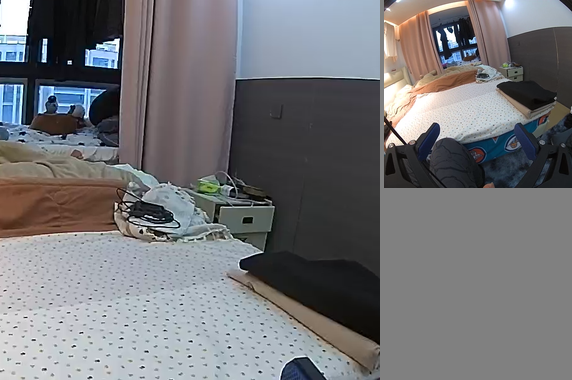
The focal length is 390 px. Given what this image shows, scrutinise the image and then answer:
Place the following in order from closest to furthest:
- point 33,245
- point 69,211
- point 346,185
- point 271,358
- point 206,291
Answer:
point 271,358, point 206,291, point 33,245, point 69,211, point 346,185

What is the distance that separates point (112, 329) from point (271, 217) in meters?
1.638

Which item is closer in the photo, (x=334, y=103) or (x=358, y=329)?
(x=358, y=329)

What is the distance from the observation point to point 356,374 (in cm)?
53.6

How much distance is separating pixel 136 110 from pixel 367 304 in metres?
1.663

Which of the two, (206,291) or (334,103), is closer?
(206,291)

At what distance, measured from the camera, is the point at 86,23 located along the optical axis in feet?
7.598

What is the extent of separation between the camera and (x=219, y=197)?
2035 millimetres

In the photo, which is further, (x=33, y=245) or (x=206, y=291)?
(x=33, y=245)

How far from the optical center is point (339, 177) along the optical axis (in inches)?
70.92

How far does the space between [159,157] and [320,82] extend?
0.979 metres

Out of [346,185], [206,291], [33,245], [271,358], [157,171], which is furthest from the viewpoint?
[157,171]

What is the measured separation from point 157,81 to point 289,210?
3.250 ft

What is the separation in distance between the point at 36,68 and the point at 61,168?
1.624 meters

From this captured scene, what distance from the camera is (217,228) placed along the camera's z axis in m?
1.201

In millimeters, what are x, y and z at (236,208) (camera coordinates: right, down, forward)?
(239, 89, 1960)

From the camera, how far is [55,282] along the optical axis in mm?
732

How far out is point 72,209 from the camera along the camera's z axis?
118.1 centimetres

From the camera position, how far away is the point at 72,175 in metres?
1.268

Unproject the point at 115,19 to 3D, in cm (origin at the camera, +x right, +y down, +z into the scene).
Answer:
(-42.9, -110.6, 227.0)

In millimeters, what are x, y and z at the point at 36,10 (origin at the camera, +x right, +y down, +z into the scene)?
(-953, -1244, 2222)

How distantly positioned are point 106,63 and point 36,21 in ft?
2.149

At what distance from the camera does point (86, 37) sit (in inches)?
92.46
